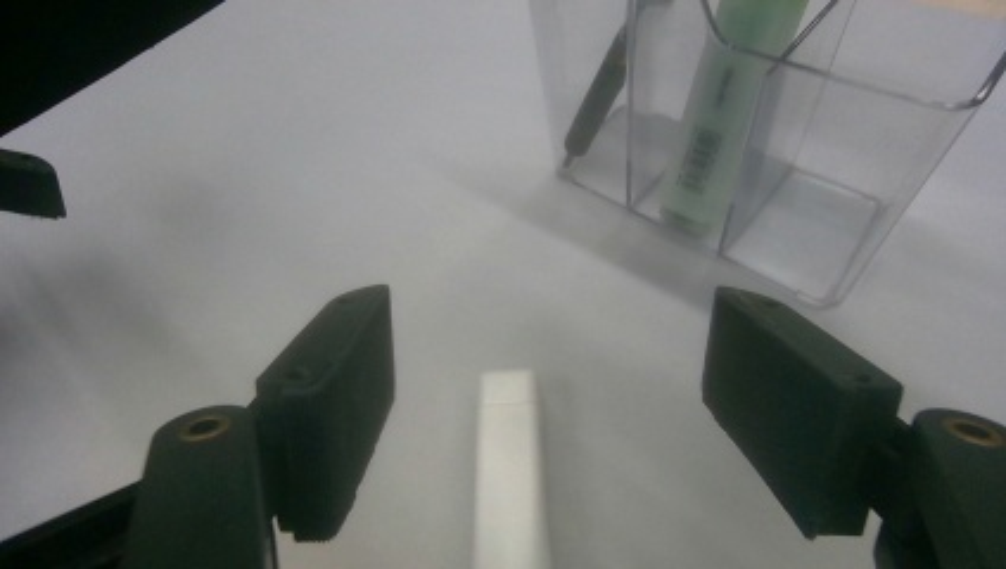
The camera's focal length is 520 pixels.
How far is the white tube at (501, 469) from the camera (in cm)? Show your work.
Physical size ≈ 1.9 cm
Opposite edges: (475, 469), (542, 469)
Apparent size = 542 − 475 = 67 px
Distance = focal length × physical size / apparent size = 520 × 1.9 / 67 = 14.7 cm
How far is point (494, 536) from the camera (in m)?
0.14
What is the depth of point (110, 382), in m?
0.22
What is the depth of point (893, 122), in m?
0.12
